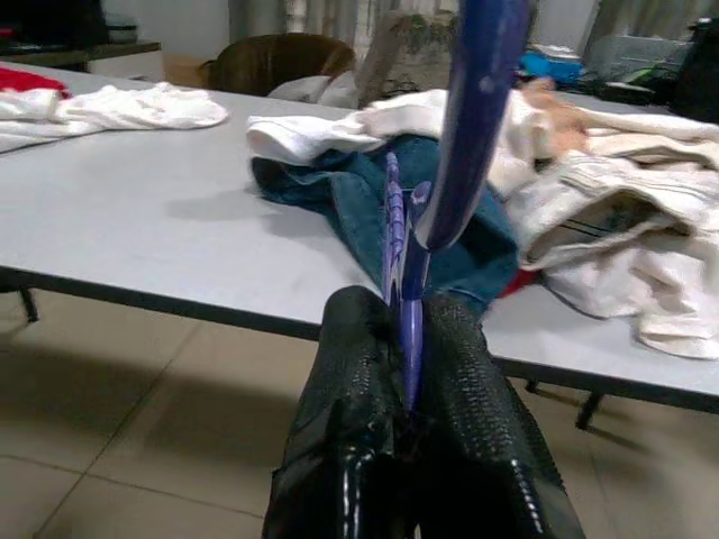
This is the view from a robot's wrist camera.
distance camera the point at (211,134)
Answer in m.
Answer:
Roughly 0.654 m.
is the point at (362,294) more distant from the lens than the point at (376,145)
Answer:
No.
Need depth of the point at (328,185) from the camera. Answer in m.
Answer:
It's 0.400 m away.
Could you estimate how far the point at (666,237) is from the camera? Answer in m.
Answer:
The depth is 0.336 m.
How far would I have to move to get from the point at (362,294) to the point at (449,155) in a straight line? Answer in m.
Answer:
Looks like 0.037 m.
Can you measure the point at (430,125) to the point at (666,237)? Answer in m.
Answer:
0.198 m
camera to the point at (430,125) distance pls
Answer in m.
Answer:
The depth is 0.375 m.
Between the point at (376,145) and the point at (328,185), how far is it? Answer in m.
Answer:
Looks like 0.057 m.
